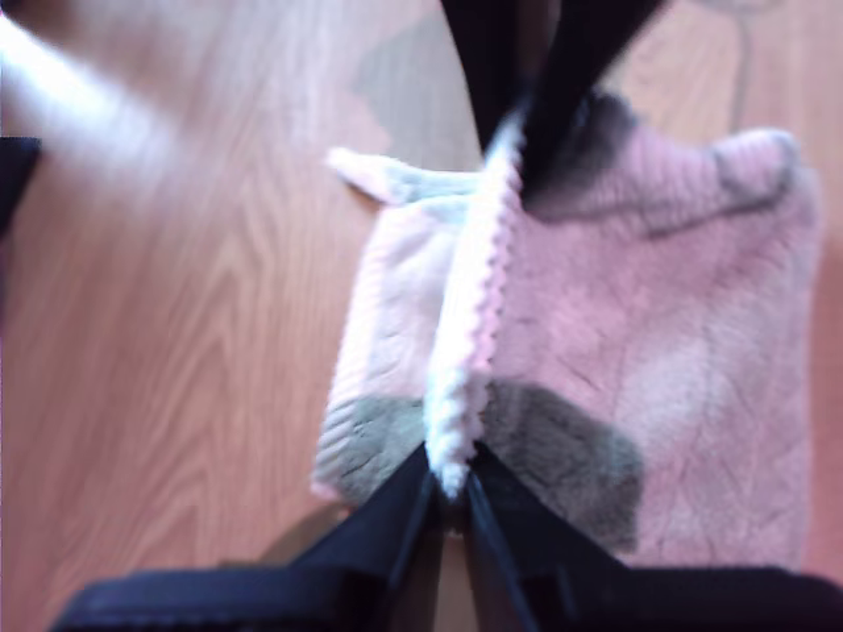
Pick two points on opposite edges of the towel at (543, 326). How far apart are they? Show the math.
Real size: about 15.7 cm
Edge pixels: (348, 318), (807, 337)
Size in the image = sqrt((807 - 348)^2 + (337 - 318)^2) = 459 px
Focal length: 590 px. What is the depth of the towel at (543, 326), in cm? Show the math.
Depth = focal length * real size / size in the image = 590 * 15.7 / 459 = 20.2 cm
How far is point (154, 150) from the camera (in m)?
0.32
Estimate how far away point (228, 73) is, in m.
0.33
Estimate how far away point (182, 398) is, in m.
0.26
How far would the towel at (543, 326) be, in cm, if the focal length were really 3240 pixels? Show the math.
Depth = focal length * real size / size in the image = 3240 * 15.7 / 459 = 110.8 cm
